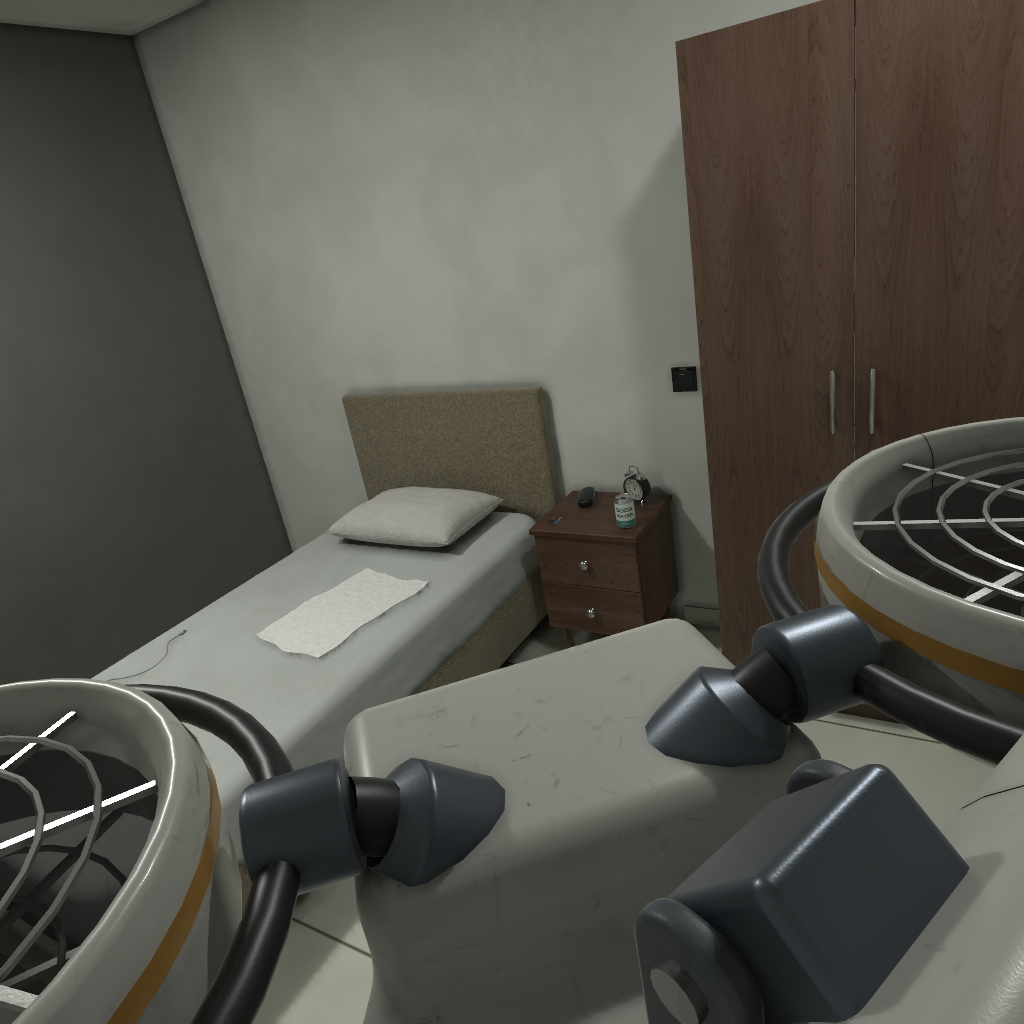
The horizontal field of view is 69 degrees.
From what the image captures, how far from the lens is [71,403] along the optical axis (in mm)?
3070

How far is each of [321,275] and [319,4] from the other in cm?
97.7

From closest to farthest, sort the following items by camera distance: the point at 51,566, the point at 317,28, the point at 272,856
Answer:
1. the point at 272,856
2. the point at 317,28
3. the point at 51,566

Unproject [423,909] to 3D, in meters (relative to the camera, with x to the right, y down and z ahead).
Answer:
(-0.036, 0.161, 0.302)

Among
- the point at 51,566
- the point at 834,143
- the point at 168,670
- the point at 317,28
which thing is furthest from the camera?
the point at 51,566

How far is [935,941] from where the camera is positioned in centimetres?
12.7

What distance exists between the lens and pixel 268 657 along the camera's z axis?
2.35m

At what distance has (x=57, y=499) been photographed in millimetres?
3042

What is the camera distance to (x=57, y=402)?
302.3 cm

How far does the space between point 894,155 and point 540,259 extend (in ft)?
4.17

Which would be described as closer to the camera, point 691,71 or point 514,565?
point 691,71

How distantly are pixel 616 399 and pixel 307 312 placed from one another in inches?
59.38

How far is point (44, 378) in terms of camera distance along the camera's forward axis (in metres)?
2.98

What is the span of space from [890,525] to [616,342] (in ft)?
7.72

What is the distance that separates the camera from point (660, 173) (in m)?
2.37

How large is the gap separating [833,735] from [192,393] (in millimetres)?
3065

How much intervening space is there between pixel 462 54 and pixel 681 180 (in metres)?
0.88

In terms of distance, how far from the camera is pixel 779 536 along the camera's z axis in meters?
0.46

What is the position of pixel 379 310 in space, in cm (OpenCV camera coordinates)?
(-55.9, -85.0, 314.9)

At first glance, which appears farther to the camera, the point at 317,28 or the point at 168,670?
the point at 317,28

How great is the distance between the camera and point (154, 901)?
0.25m

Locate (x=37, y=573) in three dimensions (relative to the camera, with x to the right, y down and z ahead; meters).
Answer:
(-1.901, 0.246, 2.991)
